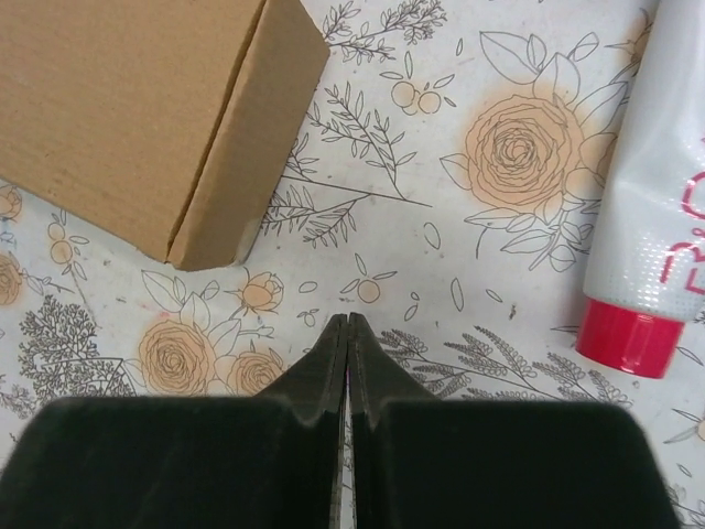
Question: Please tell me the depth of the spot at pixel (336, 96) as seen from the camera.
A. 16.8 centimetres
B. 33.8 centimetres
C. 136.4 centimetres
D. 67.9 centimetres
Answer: A. 16.8 centimetres

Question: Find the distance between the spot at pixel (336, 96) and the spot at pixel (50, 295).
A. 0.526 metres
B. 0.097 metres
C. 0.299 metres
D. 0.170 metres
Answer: D. 0.170 metres

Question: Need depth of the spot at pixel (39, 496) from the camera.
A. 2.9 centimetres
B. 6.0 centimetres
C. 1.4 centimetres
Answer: A. 2.9 centimetres

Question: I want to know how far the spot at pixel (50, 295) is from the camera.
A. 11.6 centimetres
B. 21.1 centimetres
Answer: B. 21.1 centimetres

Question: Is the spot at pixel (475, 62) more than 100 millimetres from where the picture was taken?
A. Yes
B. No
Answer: A. Yes

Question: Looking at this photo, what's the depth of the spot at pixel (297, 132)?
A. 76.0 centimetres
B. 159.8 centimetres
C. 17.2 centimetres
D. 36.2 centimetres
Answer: C. 17.2 centimetres

